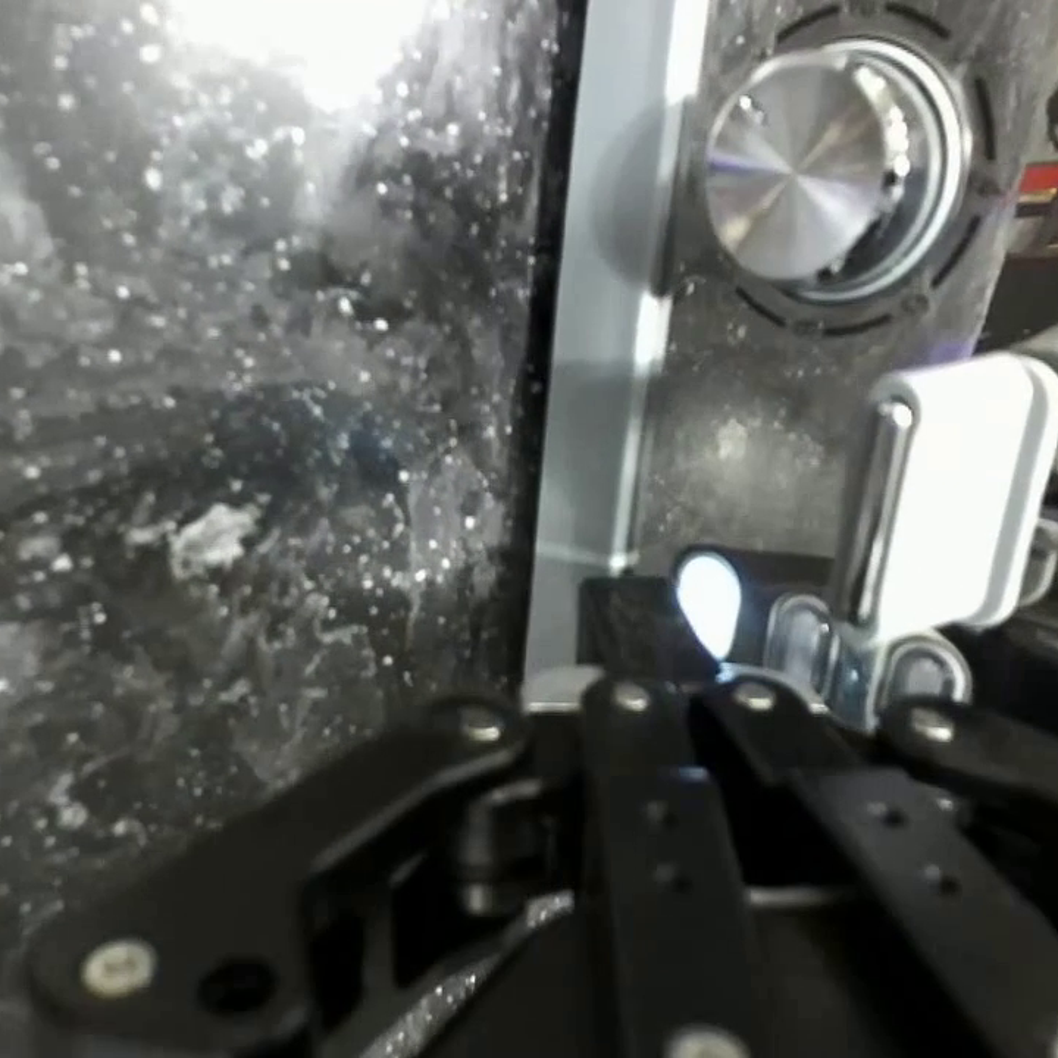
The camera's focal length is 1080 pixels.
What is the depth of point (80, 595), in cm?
14.8
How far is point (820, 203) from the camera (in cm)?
12.6
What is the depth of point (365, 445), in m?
0.169
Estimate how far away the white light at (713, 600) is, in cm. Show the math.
True span ≈ 1.4 cm
Edges: (691, 556), (734, 641)
Span in pixels = √((734 − 691)² + (641 − 556)²) = 95 px
Distance = focal length × true span ÷ span in pixels = 1080 × 1.4 ÷ 95 = 15.9 cm
